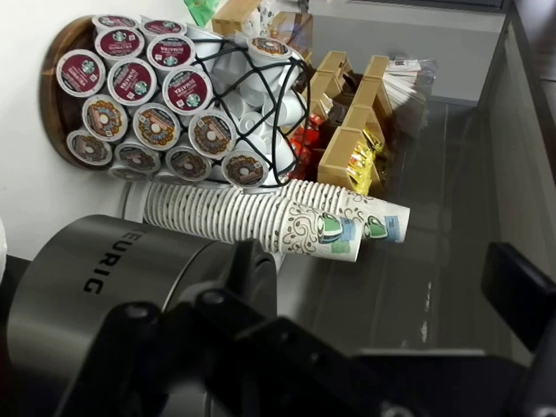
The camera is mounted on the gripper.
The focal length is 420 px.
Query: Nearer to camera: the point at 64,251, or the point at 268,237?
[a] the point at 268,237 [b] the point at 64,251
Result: [b]
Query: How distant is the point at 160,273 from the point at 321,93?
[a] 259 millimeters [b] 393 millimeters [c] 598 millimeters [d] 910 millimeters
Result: [d]
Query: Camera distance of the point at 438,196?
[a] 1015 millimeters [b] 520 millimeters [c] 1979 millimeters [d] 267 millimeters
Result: [a]
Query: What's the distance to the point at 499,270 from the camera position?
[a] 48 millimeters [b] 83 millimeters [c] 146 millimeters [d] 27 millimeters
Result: [c]
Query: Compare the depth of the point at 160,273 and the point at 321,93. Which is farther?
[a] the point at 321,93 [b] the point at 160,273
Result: [a]
